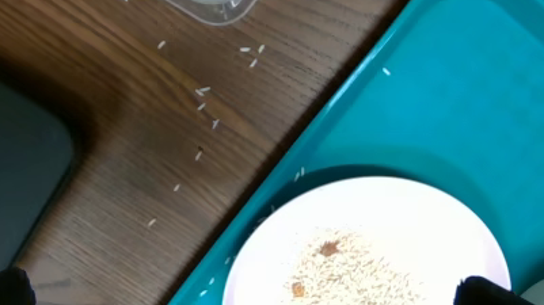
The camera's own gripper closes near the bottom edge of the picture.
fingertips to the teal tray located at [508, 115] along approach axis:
7.3 inches
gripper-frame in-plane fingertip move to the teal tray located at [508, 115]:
Right 6.6 inches; down 1.5 inches
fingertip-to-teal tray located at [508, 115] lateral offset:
Right 6.6 inches
